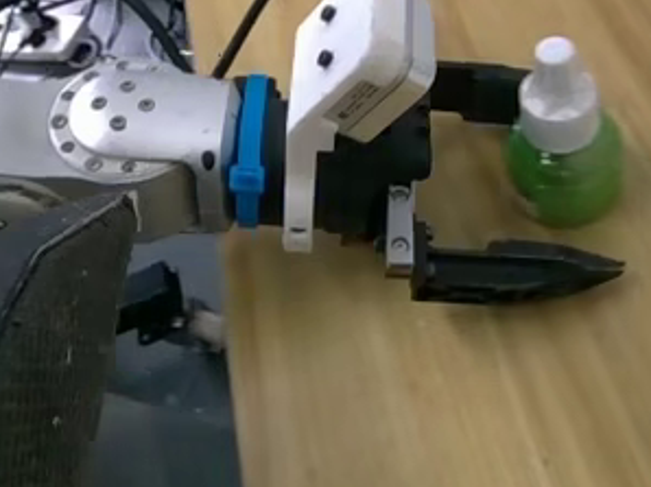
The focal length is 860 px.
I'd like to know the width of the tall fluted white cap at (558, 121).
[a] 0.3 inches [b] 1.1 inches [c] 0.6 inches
b
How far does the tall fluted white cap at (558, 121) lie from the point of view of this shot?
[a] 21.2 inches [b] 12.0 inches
b
